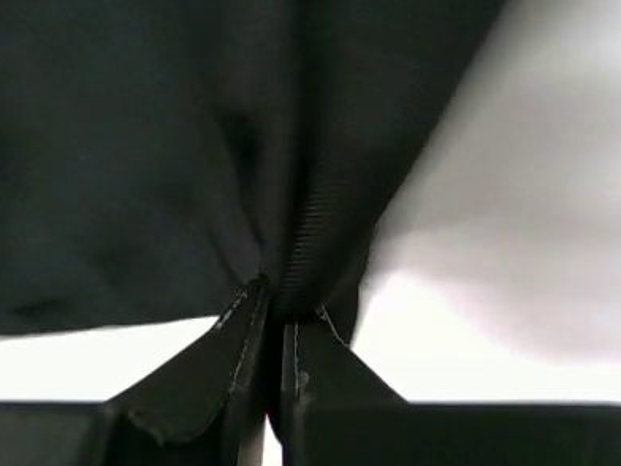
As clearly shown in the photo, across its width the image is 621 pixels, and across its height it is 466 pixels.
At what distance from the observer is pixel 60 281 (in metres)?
0.271

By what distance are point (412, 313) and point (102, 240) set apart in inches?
4.98

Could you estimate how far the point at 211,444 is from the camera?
0.065 m

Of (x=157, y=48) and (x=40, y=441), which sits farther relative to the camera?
(x=157, y=48)

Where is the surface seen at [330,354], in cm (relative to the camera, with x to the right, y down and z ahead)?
(0.3, 1.9, 9.8)

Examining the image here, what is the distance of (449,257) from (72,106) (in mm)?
142

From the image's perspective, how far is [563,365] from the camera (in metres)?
0.237

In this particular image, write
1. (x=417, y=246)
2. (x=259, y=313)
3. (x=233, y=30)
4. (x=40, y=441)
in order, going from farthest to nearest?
1. (x=417, y=246)
2. (x=233, y=30)
3. (x=259, y=313)
4. (x=40, y=441)

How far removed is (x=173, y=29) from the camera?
0.611 ft

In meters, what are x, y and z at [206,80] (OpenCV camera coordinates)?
(-0.032, -0.047, 0.192)

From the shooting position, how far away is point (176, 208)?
22.6cm

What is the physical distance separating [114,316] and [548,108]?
0.662ft

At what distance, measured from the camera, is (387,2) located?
0.531 ft

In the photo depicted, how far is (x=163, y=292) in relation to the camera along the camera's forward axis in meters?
0.259

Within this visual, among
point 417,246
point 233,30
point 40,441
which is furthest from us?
point 417,246

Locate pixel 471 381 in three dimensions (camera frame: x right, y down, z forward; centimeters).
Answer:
(6.5, 6.0, 25.2)

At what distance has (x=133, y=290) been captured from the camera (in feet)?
0.869

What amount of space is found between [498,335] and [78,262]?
173mm

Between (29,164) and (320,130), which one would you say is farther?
(29,164)

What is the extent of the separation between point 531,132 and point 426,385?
119 mm

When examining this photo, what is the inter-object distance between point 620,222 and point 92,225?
7.53 inches

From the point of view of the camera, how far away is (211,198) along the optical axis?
215 millimetres

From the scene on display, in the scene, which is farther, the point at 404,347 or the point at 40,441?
the point at 404,347
